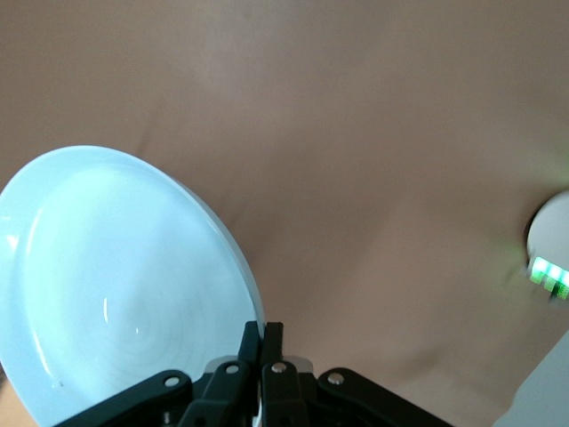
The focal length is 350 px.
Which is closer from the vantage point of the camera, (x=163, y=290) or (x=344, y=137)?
(x=163, y=290)

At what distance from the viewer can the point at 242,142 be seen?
1.669 ft

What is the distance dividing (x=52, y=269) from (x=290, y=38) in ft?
1.355

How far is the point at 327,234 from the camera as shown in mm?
574

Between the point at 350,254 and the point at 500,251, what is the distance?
0.284 m

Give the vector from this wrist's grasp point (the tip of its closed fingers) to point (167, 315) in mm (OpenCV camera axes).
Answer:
(-52, -7, 17)

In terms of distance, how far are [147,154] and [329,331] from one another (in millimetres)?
438

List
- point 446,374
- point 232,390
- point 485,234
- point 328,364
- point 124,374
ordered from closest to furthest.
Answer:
1. point 232,390
2. point 124,374
3. point 485,234
4. point 328,364
5. point 446,374

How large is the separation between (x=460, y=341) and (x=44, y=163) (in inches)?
29.66

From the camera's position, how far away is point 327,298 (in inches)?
24.19

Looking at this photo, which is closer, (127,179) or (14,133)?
(127,179)

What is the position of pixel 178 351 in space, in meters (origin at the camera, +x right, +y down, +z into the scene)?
(-0.058, 0.073, 0.181)

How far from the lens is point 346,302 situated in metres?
0.622

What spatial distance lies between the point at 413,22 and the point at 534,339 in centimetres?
66.5

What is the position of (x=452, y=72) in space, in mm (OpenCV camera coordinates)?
(249, -213, 510)

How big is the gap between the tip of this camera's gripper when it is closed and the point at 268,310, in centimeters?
45.7

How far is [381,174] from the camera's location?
55.1 centimetres

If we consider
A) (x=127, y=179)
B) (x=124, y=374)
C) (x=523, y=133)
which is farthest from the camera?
(x=523, y=133)

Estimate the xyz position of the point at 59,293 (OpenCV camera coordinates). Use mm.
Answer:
(-130, 45, 194)

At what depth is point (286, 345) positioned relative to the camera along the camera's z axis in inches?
25.02

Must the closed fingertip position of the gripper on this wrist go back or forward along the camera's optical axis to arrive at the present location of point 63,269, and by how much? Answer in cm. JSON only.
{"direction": "forward", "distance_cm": 2.7}

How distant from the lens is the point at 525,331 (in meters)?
0.696

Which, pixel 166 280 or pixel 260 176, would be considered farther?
pixel 260 176

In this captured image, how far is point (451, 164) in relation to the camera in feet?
1.834

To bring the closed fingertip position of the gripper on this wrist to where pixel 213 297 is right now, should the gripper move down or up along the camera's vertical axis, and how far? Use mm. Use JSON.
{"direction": "up", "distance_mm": 19}

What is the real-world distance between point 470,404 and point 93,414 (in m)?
0.873

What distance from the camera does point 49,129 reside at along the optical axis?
47.1 cm
